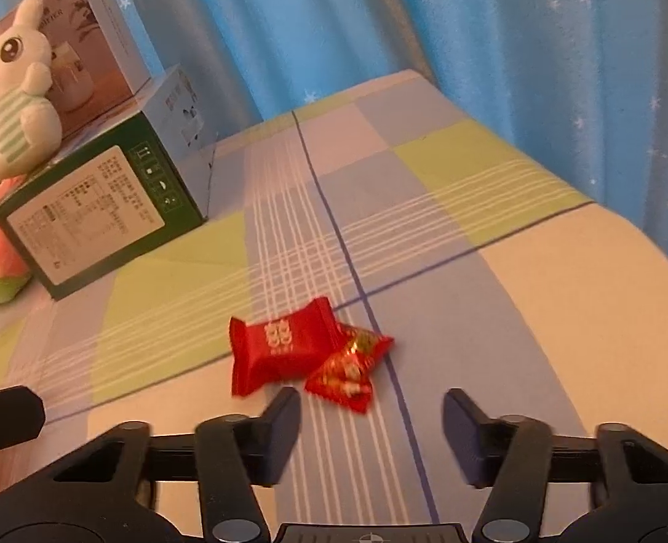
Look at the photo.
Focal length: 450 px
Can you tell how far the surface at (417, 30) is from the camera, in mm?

I'd say 542 millimeters.

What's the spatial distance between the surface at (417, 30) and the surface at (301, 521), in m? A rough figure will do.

Approximately 0.57 meters.

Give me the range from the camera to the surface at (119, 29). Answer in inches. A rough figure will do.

19 inches, roughly.

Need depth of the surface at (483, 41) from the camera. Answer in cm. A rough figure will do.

Close to 62 centimeters.

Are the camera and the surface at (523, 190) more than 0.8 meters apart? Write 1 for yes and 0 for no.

0

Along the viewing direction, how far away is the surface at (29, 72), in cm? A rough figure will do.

The depth is 36 centimeters.

